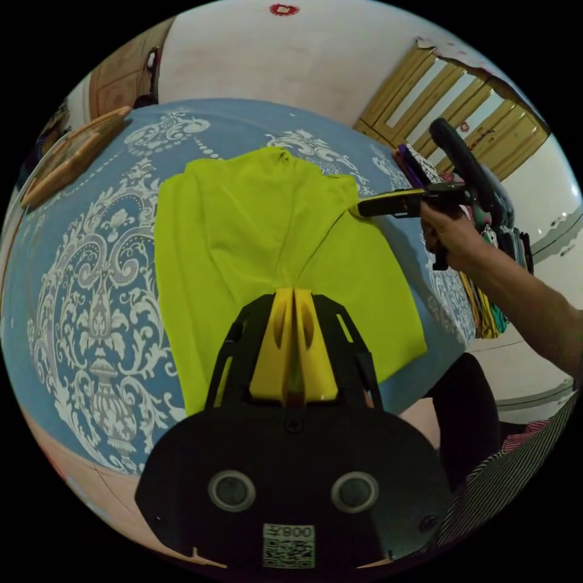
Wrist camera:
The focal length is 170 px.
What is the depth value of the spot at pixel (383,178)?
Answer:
17.7 inches
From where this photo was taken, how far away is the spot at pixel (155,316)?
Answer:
6.0 inches
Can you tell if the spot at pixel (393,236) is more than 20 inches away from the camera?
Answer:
no
